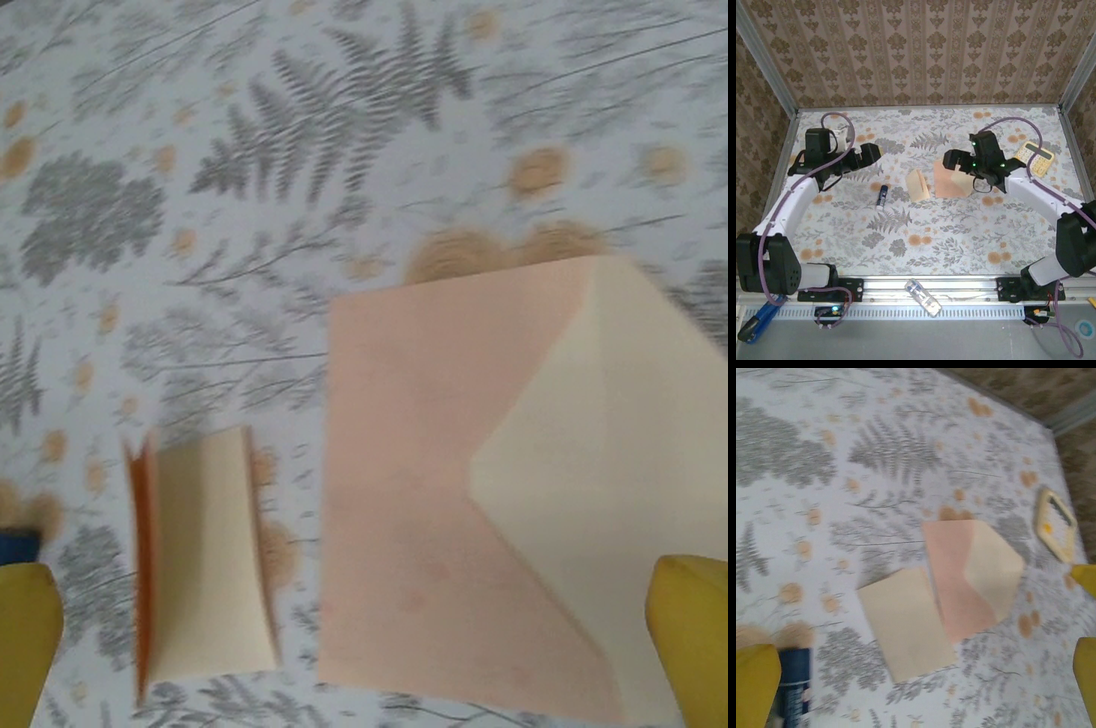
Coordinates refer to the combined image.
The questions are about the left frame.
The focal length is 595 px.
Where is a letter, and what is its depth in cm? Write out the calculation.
Pixel: (199, 569)
Opposite edges: (179, 445), (208, 677)
Size in the image = sqrt((208 - 179)^2 + (677 - 445)^2) = 234 px
Actual size ≈ 10.5 cm
Distance from the camera = focal length * actual size / size in the image = 595 * 10.5 / 234 = 26.7 cm
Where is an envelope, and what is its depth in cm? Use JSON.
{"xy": [434, 503], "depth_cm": 23.1}
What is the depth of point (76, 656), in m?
0.294
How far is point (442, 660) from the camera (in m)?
0.218
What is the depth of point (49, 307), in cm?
35.9
